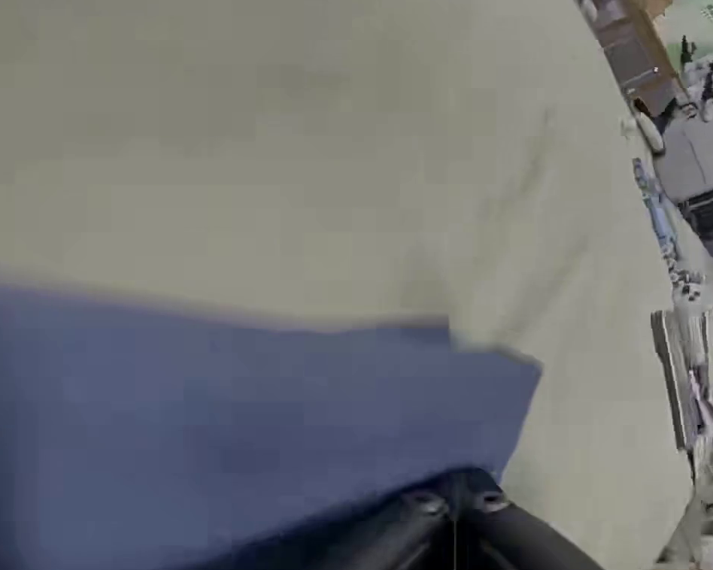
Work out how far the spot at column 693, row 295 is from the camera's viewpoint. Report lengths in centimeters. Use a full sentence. The z-distance from the camera to the spot at column 693, row 295 is 48.6 cm.
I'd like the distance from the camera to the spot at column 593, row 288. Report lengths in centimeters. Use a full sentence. The spot at column 593, row 288 has a depth from the camera of 29.5 cm.
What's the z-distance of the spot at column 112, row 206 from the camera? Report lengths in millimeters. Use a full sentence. The range from the camera to the spot at column 112, row 206 is 106 mm.
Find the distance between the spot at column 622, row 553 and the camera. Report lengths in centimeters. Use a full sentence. The range from the camera to the spot at column 622, row 553 is 22.1 cm.
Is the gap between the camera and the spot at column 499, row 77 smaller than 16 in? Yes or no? Yes.
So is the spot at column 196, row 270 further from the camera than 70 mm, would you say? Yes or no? Yes.
